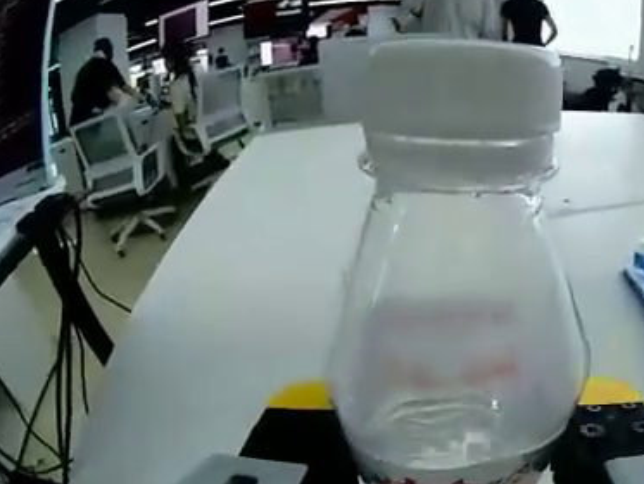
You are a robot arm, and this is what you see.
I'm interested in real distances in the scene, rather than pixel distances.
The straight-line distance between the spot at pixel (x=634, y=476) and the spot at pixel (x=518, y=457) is 2.5 cm.
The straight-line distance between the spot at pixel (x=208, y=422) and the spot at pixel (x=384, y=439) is 19.6 cm.
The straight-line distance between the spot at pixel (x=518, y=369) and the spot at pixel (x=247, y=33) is 341.9 cm.
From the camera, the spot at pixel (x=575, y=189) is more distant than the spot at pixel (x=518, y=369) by 34.5 cm.
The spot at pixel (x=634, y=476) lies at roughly 3.7 cm from the camera.
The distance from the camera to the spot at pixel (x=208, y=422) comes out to 21.8 cm.
